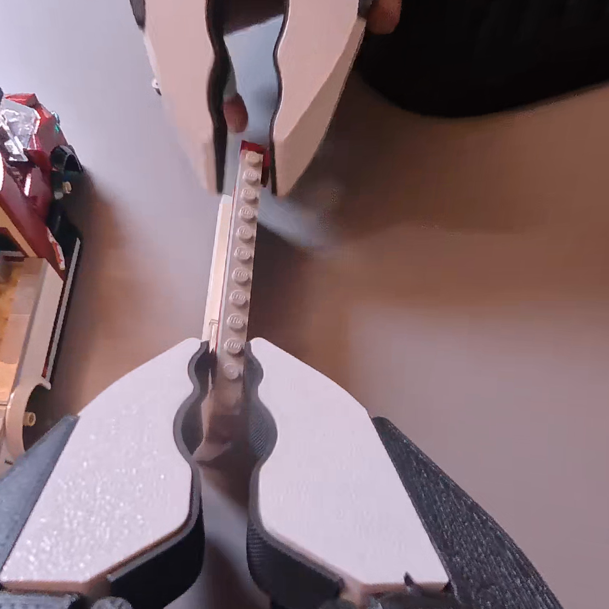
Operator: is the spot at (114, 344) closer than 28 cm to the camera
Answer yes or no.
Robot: yes
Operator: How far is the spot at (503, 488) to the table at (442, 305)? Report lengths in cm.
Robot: 7 cm
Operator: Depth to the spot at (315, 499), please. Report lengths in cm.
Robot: 7 cm
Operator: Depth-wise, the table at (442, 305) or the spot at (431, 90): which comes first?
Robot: the table at (442, 305)
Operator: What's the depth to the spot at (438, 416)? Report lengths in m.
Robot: 0.17 m
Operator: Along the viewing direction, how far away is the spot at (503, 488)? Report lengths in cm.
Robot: 15 cm
